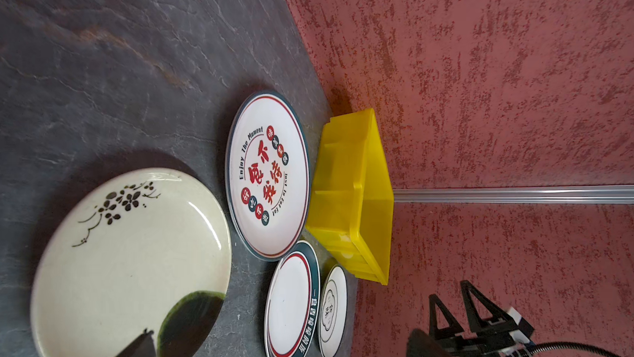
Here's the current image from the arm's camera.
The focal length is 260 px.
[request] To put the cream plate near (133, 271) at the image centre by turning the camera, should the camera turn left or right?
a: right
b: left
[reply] b
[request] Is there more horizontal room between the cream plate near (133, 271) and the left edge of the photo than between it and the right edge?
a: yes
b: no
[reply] b
